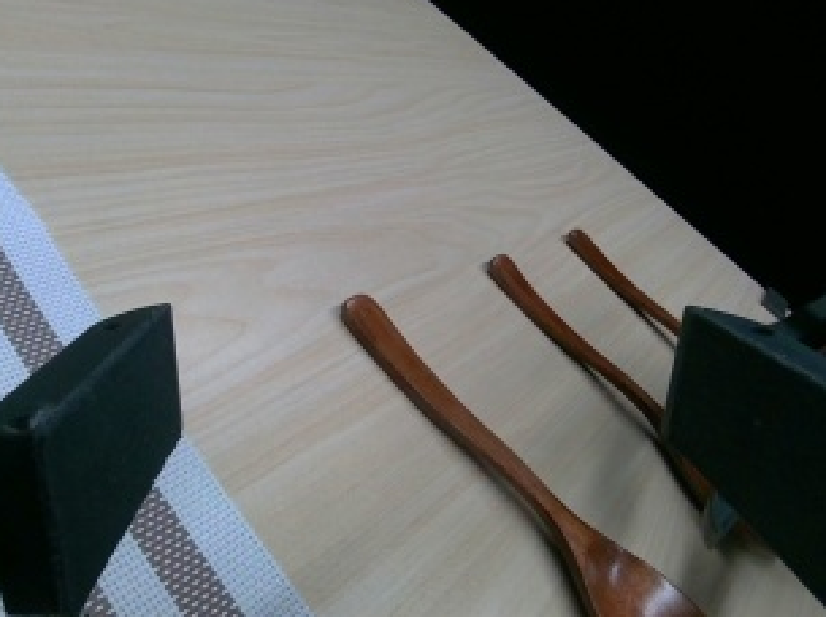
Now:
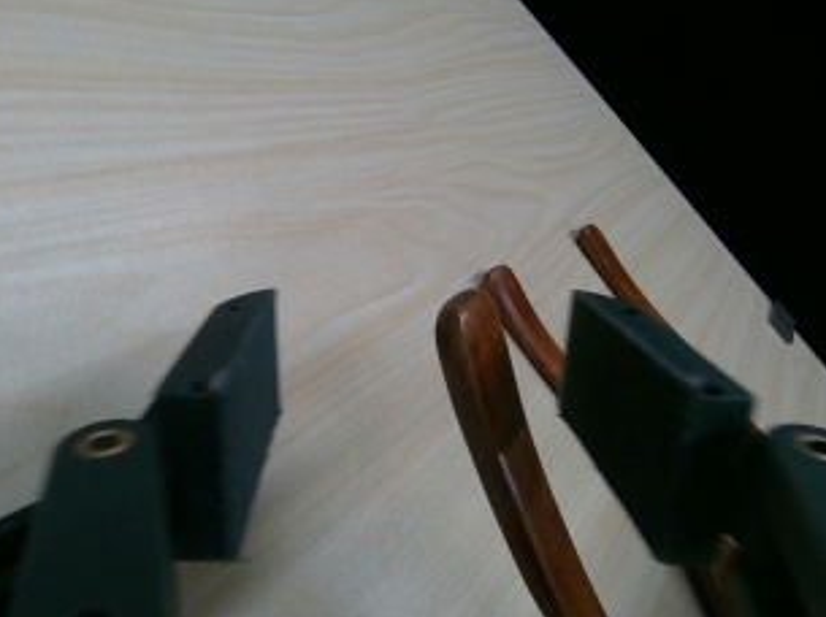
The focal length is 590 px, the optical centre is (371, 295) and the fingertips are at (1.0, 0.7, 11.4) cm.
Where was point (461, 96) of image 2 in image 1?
[466, 147]
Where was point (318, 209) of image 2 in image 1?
[368, 224]
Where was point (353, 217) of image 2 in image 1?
[392, 228]
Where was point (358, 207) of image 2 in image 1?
[395, 222]
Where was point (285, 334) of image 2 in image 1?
[356, 292]
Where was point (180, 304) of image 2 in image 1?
[293, 274]
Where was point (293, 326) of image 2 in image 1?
[361, 288]
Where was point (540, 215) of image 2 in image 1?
[535, 225]
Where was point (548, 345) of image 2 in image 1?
[541, 304]
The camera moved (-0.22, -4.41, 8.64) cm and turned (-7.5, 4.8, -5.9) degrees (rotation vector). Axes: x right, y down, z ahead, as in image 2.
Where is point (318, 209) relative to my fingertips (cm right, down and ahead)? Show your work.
In image 1: (368, 224)
Lens distortion: small
With the camera's turn undone = (368, 224) rotated by (7.5, -4.8, 5.9) degrees = (329, 141)
Disparity in y = 141 - 209 = -68 px
Pixels from centre = 141 - 295 = -154 px
Depth = (focal length * move down - pixels from centre * move ahead) / disparity = (590 * (-4.41) - (-154) * 8.64) / (-68) = (-2601.9 - (-1330.56)) / (-68) = -1271.34 / (-68) = 18.7 cm
Right of the camera = (x - centre x) * depth / focal length = (318 - 371) * 18.7 / 590 = -1.7 cm
Down from the camera = (y - centre y) * depth / focal length = (209 - 295) * 18.7 / 590 = -2.7 cm
Offset = (right, down, depth) - fingertips = (-1.7, -2.7, 18.7) - (1.0, 0.7, 11.4) = (-2.7, -3.4, 7.3) cm
Would the fingertips close on that exact spot? no
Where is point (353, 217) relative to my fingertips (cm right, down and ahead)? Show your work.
In image 1: (392, 228)
Lens distortion: small
With the camera's turn undone = (392, 228) rotated by (7.5, -4.8, 5.9) degrees = (353, 148)
Disparity in y = 148 - 217 = -69 px
Pixels from centre = 148 - 295 = -147 px
Depth = (focal length * move down - pixels from centre * move ahead) / disparity = (590 * (-4.41) - (-147) * 8.64) / (-69) = (-2601.9 - (-1270.08)) / (-69) = -1331.82 / (-69) = 19.3 cm
Right of the camera = (x - centre x) * depth / focal length = (353 - 371) * 19.3 / 590 = -0.6 cm
Down from the camera = (y - centre y) * depth / focal length = (217 - 295) * 19.3 / 590 = -2.6 cm
Offset = (right, down, depth) - fingertips = (-0.6, -2.6, 19.3) - (1.0, 0.7, 11.4) = (-1.6, -3.3, 7.9) cm
Would the fingertips close on that exact spot? no
